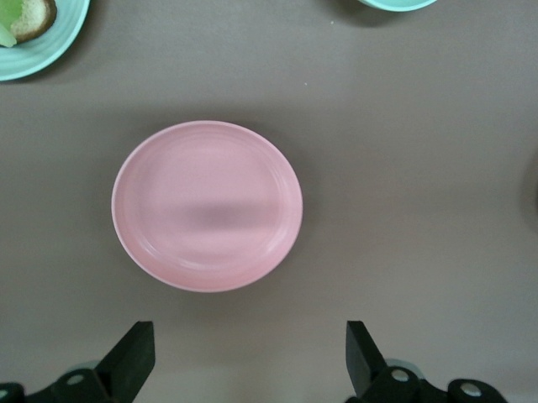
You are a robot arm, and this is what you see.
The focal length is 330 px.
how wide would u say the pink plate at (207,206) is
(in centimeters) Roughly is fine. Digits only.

20

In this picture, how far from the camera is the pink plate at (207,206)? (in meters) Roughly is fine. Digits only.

0.37

